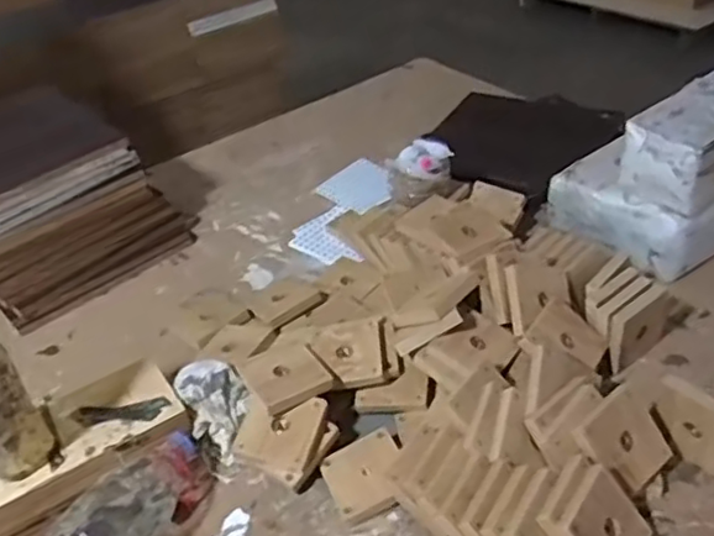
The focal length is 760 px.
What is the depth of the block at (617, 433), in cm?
73.7
